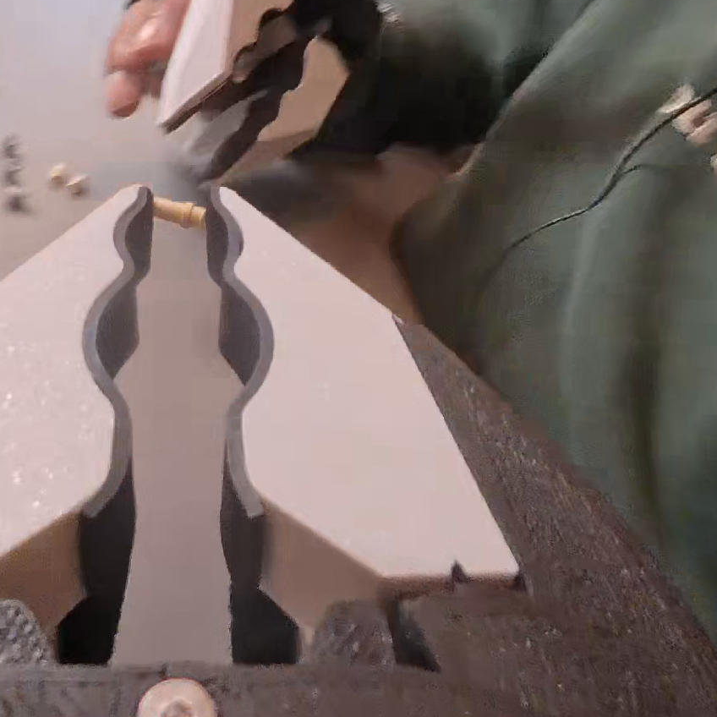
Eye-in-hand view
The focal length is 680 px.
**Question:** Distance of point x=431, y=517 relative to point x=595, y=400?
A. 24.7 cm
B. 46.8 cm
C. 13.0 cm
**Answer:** A

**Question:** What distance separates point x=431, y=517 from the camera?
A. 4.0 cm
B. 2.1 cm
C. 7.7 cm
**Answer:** C

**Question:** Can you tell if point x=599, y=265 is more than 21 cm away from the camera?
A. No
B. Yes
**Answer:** B

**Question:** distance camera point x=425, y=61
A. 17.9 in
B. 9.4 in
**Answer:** A

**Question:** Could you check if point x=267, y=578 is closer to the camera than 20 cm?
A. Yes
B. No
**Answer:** A

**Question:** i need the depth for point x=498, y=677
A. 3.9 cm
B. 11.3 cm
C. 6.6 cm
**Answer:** C

